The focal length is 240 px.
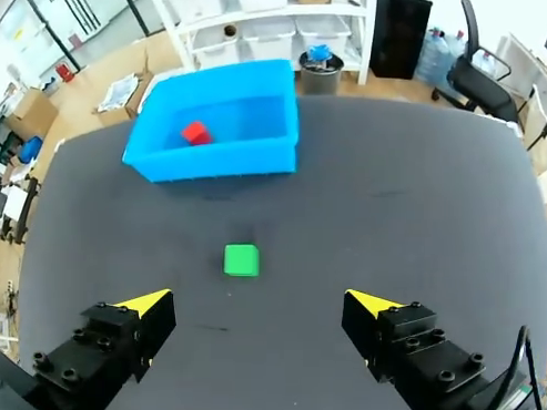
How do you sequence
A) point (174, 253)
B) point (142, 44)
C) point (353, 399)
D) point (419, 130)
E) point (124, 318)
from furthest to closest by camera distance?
point (142, 44) > point (419, 130) > point (174, 253) > point (353, 399) > point (124, 318)

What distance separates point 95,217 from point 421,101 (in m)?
1.747

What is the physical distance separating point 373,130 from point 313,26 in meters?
1.301

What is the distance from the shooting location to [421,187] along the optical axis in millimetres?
265

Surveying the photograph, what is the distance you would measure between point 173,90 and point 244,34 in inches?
45.54

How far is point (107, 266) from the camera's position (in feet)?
0.897

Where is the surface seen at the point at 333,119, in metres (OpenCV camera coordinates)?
(0.089, -0.128, 0.324)

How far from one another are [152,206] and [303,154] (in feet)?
0.726

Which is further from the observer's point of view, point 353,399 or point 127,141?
point 127,141

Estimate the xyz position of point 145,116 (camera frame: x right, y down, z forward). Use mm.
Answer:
(-193, -136, 302)

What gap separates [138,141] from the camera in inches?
11.28

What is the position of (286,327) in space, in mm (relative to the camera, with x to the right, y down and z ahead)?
(15, 129, 223)

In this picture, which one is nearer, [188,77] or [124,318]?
[124,318]

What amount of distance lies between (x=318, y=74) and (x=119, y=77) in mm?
2231

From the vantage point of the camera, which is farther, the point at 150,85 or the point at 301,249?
the point at 150,85

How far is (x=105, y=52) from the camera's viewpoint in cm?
234.6

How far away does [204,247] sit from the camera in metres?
0.269

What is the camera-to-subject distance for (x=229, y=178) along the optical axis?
0.303m

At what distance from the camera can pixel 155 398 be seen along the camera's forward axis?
0.194 meters

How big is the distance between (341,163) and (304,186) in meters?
0.059

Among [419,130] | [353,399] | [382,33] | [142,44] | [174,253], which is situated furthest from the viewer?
[142,44]

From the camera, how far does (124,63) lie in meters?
2.033

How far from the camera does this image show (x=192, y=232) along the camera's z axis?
0.917ft
